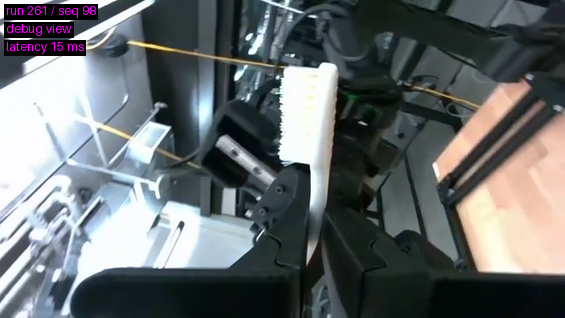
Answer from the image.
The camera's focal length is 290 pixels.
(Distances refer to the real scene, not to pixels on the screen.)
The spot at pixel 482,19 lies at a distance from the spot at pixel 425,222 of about 1.7 meters.
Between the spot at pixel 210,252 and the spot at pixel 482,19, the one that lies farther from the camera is the spot at pixel 210,252.
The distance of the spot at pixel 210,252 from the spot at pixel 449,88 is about 3.9 meters.
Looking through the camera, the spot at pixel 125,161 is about 3.4 meters away.
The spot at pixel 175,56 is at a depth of 3.4 meters.
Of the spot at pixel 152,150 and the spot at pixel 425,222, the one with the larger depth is the spot at pixel 152,150.
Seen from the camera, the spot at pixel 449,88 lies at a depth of 2.5 meters.
